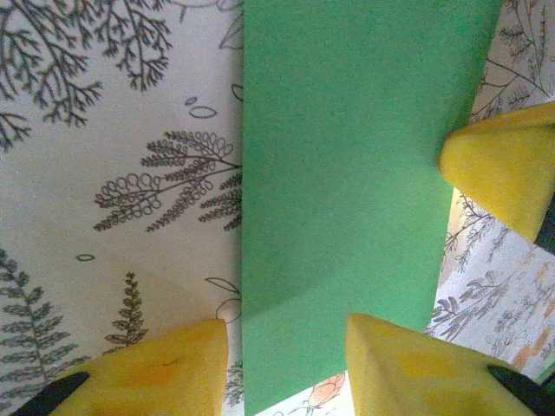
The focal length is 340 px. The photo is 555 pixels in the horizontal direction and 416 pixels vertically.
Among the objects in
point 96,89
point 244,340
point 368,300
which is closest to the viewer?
point 96,89

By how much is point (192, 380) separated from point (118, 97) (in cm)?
5.6

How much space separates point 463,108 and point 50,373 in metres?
0.15

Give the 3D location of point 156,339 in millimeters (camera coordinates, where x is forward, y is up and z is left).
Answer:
(78, -30, 29)

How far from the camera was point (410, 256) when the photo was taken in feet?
0.45

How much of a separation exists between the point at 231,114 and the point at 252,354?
0.235ft

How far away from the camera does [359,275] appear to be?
0.397 ft

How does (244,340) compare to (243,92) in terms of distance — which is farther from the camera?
(244,340)

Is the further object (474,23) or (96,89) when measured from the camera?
(474,23)

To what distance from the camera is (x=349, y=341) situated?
9.0 centimetres

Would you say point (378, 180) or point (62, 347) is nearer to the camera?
point (62, 347)

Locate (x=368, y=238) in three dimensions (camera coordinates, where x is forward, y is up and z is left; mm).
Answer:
(118, -11, -31)

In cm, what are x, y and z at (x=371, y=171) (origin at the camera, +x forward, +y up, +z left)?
(10.9, 1.2, -2.9)

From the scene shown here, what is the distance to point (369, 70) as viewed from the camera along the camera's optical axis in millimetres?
96

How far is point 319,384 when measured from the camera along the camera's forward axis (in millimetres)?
129

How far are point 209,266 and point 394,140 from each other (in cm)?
7.0

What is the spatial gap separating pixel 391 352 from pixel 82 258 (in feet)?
0.22

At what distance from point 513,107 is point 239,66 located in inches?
5.29

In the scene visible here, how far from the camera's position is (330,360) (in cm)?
12.7

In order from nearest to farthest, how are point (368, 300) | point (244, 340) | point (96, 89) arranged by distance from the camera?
1. point (96, 89)
2. point (244, 340)
3. point (368, 300)

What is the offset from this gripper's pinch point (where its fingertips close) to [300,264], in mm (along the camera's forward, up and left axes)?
(10, 17, -4)

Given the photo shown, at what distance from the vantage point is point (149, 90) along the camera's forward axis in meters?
0.07

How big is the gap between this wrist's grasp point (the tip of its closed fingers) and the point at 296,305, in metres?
0.01

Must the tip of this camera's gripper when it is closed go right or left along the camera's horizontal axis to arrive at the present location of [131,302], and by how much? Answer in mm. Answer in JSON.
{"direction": "left", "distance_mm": 37}

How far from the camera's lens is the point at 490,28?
0.12 metres

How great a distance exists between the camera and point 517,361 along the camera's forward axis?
273mm

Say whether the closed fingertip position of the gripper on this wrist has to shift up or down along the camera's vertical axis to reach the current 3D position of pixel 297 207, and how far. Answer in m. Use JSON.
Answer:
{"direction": "up", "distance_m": 0.035}
